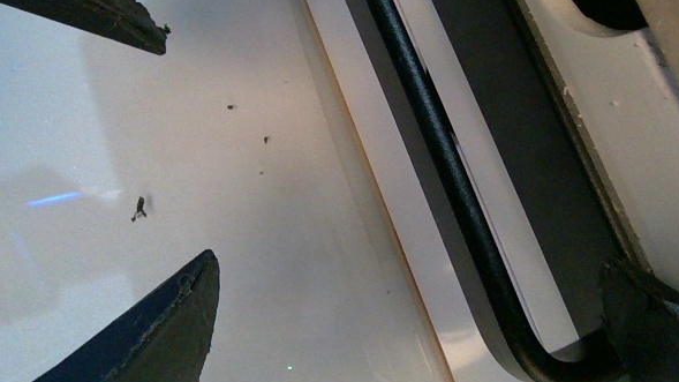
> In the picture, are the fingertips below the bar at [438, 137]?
yes
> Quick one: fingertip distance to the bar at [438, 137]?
3.0 centimetres
